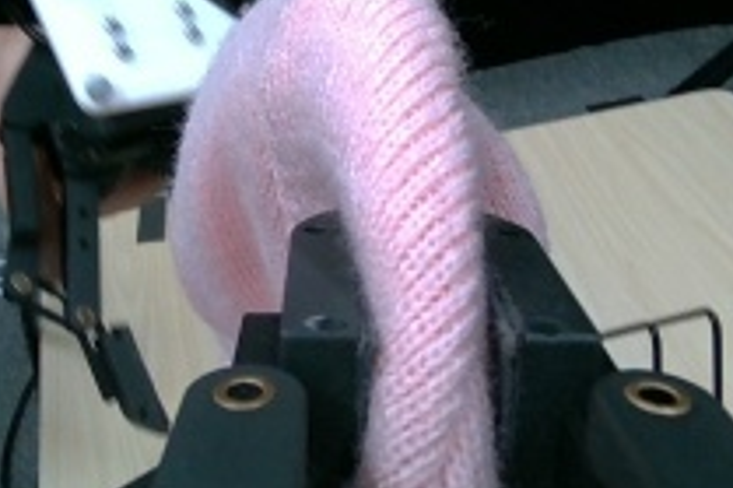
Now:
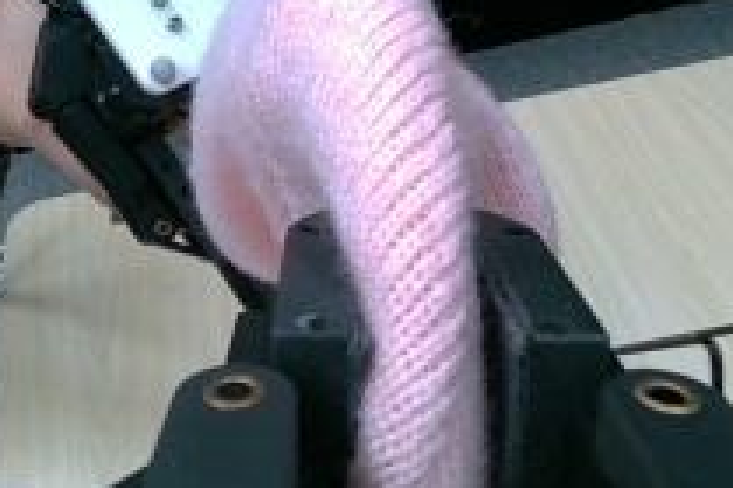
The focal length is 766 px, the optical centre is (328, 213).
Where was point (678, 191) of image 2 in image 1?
[622, 214]
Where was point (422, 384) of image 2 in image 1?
moved
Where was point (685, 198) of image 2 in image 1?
[628, 220]
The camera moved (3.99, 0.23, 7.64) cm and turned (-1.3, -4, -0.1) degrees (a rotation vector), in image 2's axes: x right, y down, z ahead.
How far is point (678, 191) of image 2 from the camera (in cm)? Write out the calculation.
Match in image 1: (622, 214)
Lens distortion: small
With the camera's turn undone = (622, 214) rotated by (1.3, 4, 0.1) degrees = (685, 197)
Parallax in x = 685 − 678 = 7 px, too small to triangulate
Depth ≈ 48.5 cm
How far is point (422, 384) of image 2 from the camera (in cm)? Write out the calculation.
Match in image 1: it moved, so can't triangulate
Depth ≈ 7.7 cm
